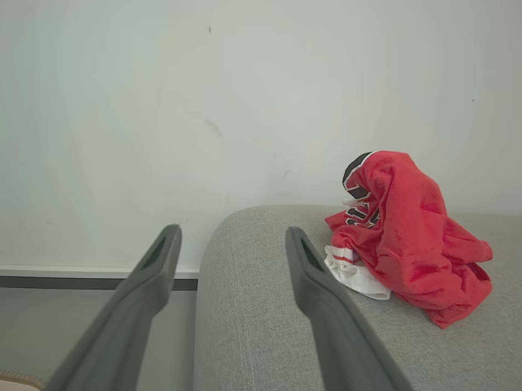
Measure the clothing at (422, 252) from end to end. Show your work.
Real size ≈ 17.5 cm
Edges: (344, 174), (476, 306)
Size in pixels = √((476 - 344)² + (306 - 174)²) = 187 px
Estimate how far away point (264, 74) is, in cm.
47.5
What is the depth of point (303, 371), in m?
0.21
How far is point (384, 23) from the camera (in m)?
0.45
